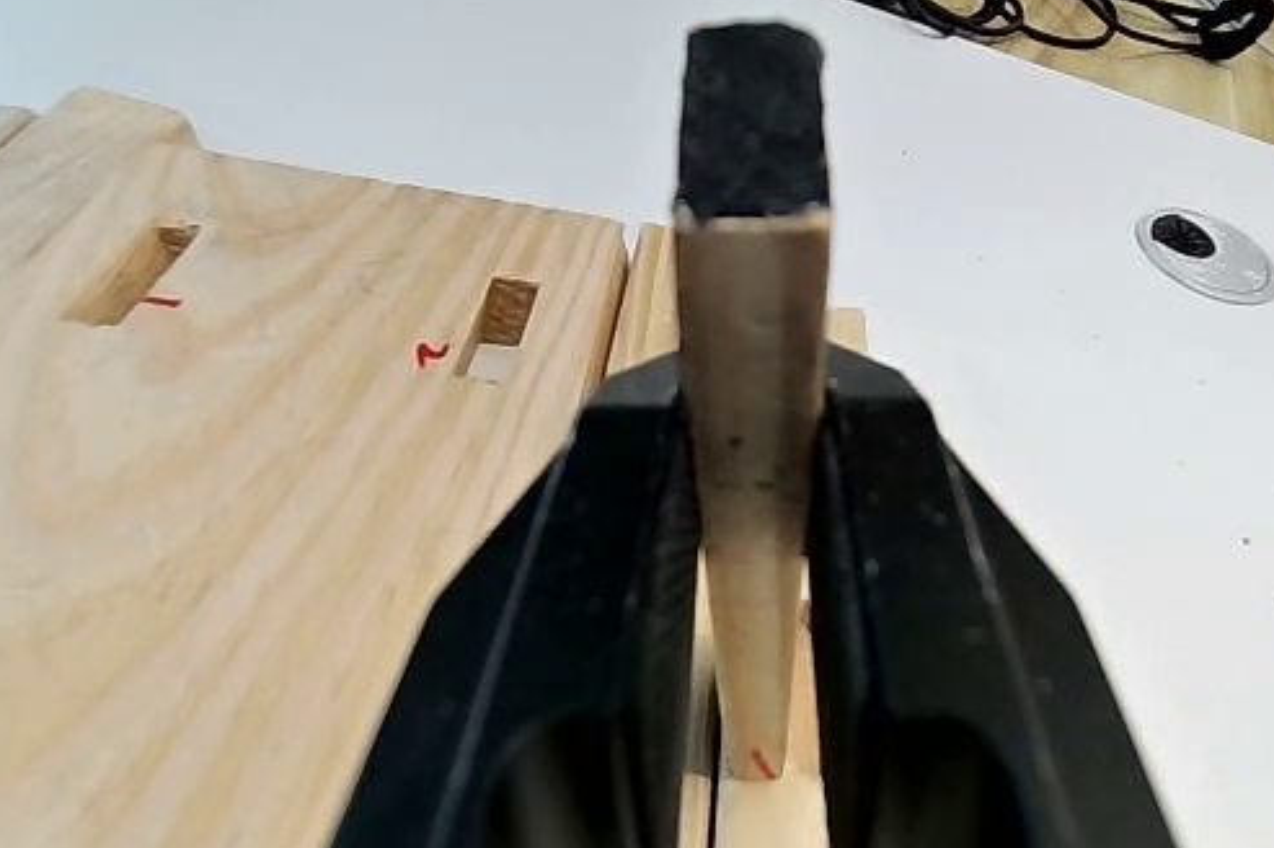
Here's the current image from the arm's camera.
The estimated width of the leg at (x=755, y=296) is 1.3 centimetres.
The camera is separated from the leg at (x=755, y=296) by 6.9 centimetres.
